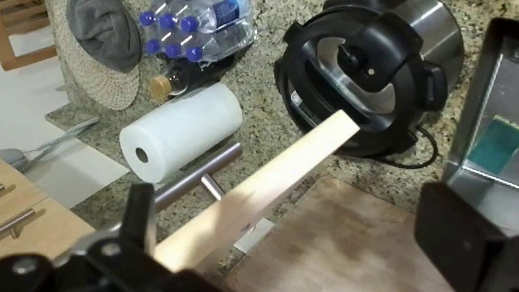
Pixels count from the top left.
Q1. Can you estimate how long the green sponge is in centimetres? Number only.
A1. 11.5

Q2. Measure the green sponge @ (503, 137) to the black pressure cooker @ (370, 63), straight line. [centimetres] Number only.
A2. 50.4

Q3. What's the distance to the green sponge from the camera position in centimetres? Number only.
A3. 98.3

